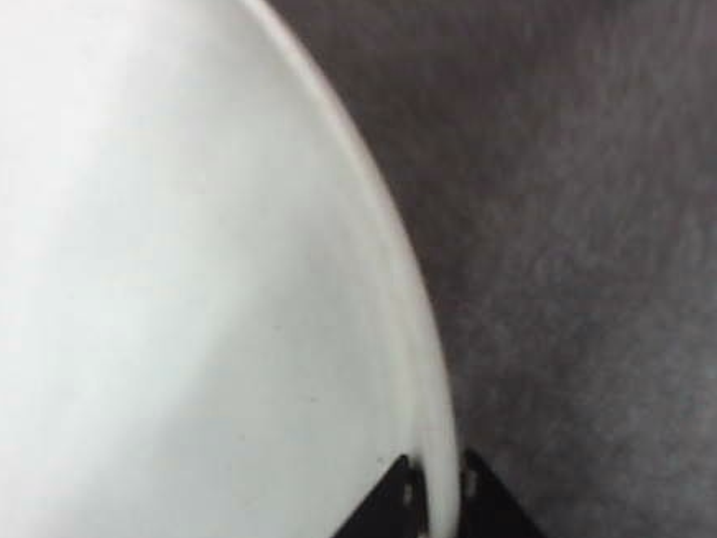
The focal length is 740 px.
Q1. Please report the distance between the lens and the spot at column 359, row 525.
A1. Roughly 9.7 centimeters

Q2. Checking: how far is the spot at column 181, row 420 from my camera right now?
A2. Roughly 15.8 centimeters

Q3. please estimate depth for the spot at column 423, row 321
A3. Roughly 12.2 centimeters

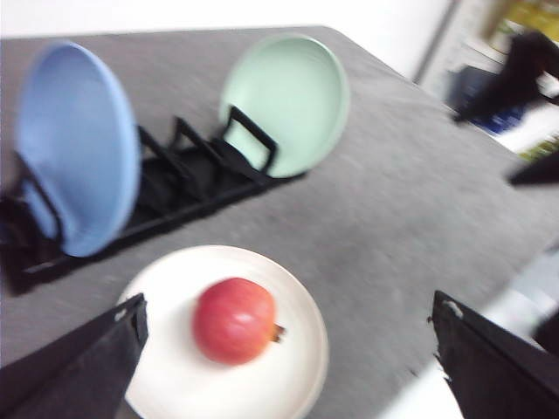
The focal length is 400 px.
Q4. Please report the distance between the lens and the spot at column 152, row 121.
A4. Roughly 62.6 centimeters

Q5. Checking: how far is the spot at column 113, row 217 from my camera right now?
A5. Roughly 36.2 centimeters

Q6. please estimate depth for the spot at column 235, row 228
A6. Roughly 51.6 centimeters

